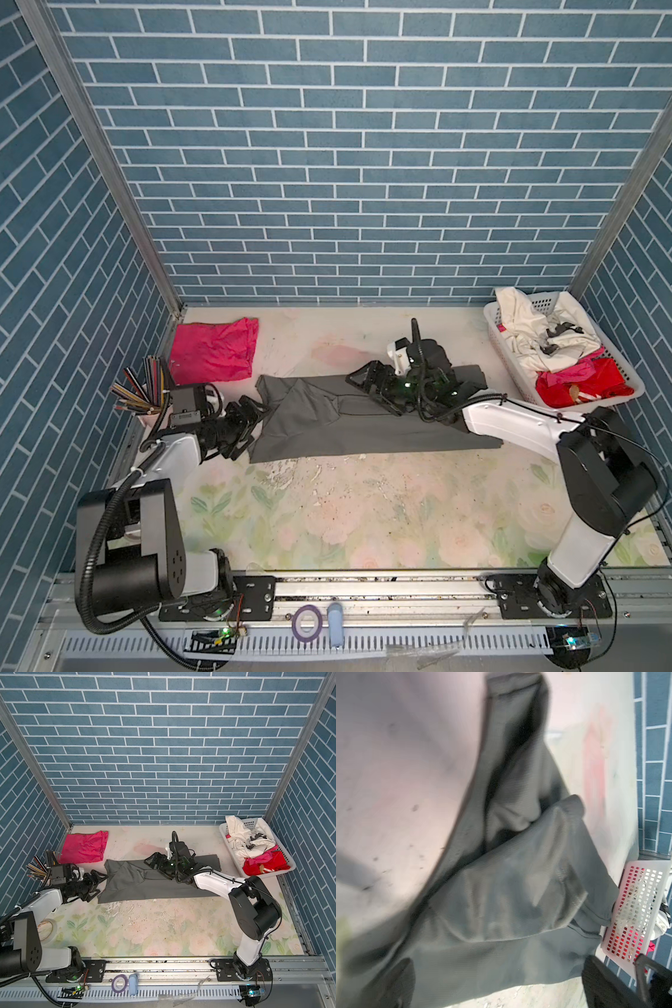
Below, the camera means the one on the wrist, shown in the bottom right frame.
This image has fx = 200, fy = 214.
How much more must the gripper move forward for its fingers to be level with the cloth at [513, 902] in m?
approximately 0.075 metres

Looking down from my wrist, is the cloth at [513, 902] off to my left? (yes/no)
no

